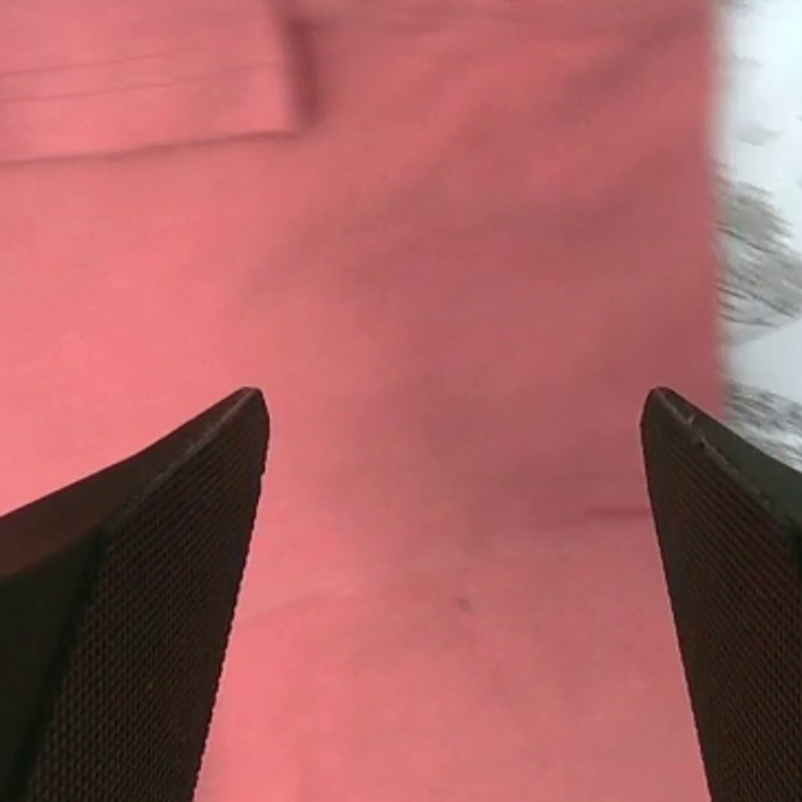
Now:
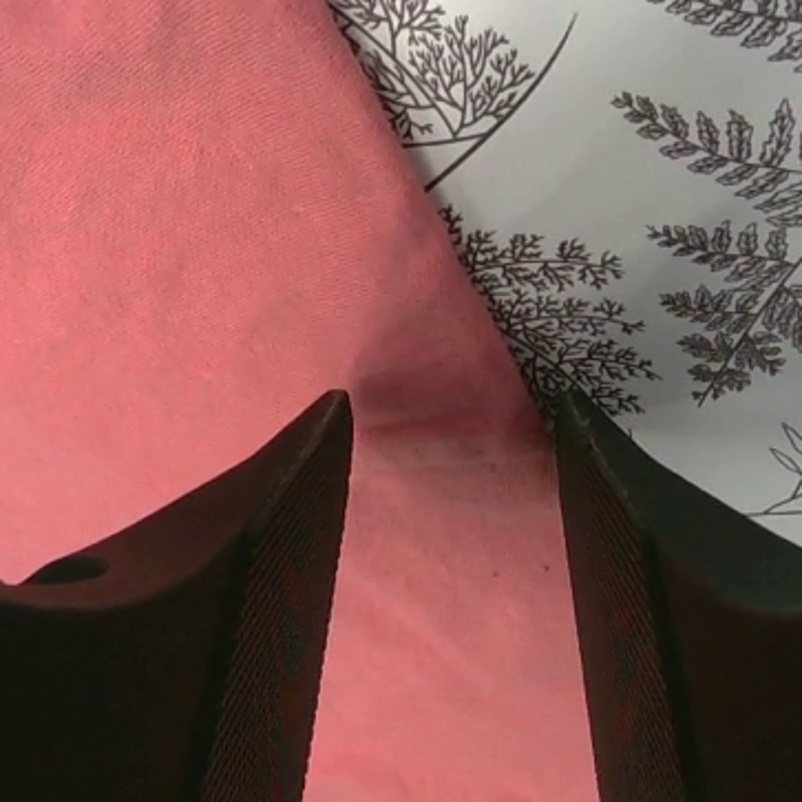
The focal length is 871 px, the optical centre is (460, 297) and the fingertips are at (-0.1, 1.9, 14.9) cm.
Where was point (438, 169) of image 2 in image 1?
[736, 338]
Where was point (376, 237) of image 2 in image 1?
[668, 370]
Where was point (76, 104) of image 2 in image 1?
[494, 231]
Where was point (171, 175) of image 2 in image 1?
[532, 294]
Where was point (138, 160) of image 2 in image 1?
[514, 277]
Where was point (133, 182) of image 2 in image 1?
[500, 291]
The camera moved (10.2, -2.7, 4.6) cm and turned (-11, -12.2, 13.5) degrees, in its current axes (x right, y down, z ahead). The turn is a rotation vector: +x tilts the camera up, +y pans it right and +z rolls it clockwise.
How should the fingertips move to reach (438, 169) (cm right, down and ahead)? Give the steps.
Match in image 1: (736, 338)
Lens distortion: small
Corrected for the turn = (736, 338) rotated by (11, 12.2, -13.5) degrees = (946, 69)
Parallax in x = 946 - 438 = 508 px
Pixels from centre = 946 - 460 = 486 px
Depth = (focal length * move right - pixels from centre * move ahead) / parallax = (871 * 10.2 - 486 * 4.6) / 508 = (8884.2 - 2235.6) / 508 = 6648.6 / 508 = 13.1 cm
Right of the camera = (x - centre x) * depth / focal length = (438 - 460) * 13.1 / 871 = -0.3 cm
Down from the camera = (y - centre y) * depth / focal length = (169 - 297) * 13.1 / 871 = -1.9 cm
From the fingertips = (right, down, depth) - fingertips = (-0.3, -1.9, 13.1) - (-0.1, 1.9, 14.9) = (-0.2, -3.8, -1.8) cm
If I closed now, would that point be between the fingertips? no
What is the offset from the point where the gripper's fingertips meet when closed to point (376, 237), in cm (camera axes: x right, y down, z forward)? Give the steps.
Match in image 1: (668, 370)
Lens distortion: small
Corrected for the turn = (668, 370) rotated by (11, 12.2, -13.5) degrees = (871, 124)
Parallax in x = 871 - 376 = 495 px
Pixels from centre = 871 - 460 = 411 px
Depth = (focal length * move right - pixels from centre * move ahead) / parallax = (871 * 10.2 - 411 * 4.6) / 495 = (8884.2 - 1890.6) / 495 = 6993.6 / 495 = 14.1 cm
Right of the camera = (x - centre x) * depth / focal length = (376 - 460) * 14.1 / 871 = -1.4 cm
Down from the camera = (y - centre y) * depth / focal length = (237 - 297) * 14.1 / 871 = -1.0 cm
From the fingertips = (right, down, depth) - fingertips = (-1.4, -1.0, 14.1) - (-0.1, 1.9, 14.9) = (-1.3, -2.9, -0.8) cm
If I closed now, would that point be between the fingertips? no
